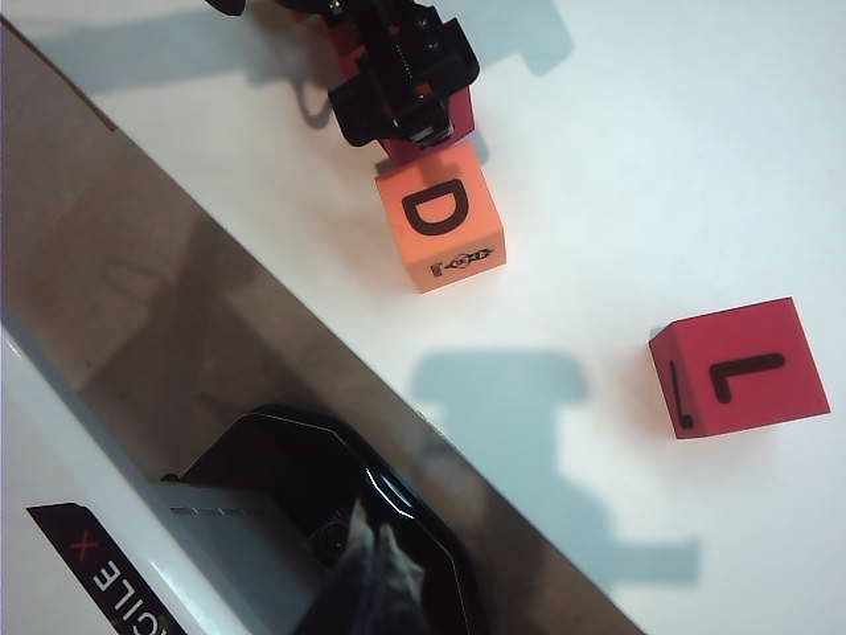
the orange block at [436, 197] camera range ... 11.5 inches
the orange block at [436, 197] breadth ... 1.9 inches
